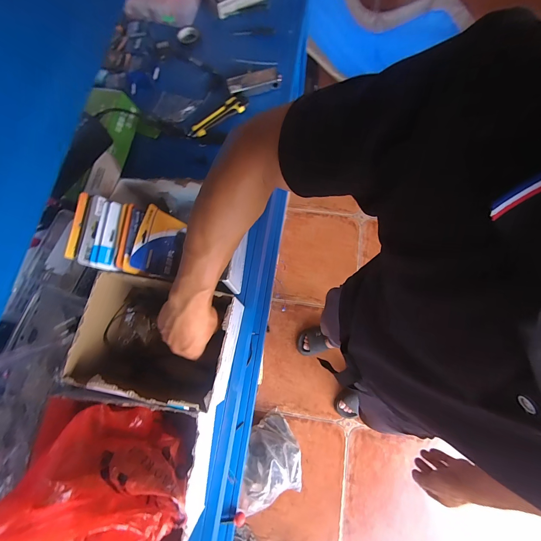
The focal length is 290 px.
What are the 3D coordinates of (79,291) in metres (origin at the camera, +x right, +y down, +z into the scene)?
(-0.351, 0.038, 0.525)

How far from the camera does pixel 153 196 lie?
537 mm

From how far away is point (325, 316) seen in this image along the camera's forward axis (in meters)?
0.727

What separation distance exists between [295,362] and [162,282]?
98.7 centimetres

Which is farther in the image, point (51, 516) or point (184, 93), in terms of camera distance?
point (184, 93)

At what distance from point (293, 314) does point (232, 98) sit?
94.2 centimetres

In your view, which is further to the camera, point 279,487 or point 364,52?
point 364,52

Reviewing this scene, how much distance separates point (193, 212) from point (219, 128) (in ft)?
1.276

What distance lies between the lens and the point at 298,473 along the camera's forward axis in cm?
114.5

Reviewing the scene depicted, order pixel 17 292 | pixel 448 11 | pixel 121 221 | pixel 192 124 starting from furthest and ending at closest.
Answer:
pixel 448 11
pixel 192 124
pixel 17 292
pixel 121 221

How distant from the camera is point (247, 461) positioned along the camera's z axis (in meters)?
1.051

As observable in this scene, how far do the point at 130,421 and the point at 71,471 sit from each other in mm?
78

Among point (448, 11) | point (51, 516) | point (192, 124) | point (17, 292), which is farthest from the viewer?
point (448, 11)

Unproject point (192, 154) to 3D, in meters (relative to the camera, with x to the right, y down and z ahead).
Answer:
(-0.170, -0.252, 0.619)

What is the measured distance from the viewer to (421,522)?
3.672ft

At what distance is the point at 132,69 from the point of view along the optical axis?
0.626 meters

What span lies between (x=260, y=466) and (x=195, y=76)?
1246 mm

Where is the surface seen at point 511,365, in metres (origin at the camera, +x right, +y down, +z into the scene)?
(0.150, 0.059, 0.178)

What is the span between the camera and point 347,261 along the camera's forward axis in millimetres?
1396

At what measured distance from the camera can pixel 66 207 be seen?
1.848ft

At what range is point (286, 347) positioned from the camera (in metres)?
1.313

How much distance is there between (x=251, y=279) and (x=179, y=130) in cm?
36.5

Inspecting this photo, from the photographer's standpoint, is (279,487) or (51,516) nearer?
(51,516)
